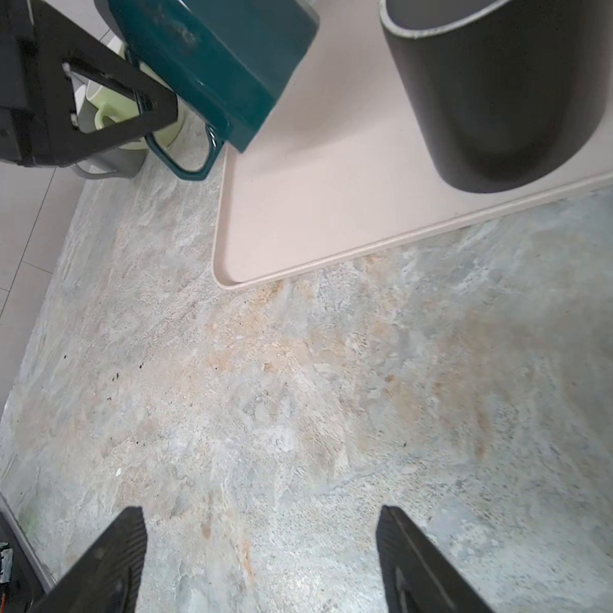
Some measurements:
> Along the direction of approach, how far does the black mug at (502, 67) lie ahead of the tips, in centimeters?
10.2 centimeters.
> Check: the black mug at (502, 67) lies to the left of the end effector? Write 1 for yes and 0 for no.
0
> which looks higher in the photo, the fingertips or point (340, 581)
The fingertips.
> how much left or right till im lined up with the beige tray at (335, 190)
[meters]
Right by 0.058 meters.
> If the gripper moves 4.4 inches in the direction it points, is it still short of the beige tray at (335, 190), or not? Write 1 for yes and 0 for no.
1
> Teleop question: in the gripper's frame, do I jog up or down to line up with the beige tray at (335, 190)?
Up.
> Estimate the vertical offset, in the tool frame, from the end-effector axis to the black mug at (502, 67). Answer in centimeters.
Up by 11.2 centimeters.
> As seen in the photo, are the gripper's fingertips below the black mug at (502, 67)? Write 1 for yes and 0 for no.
1.
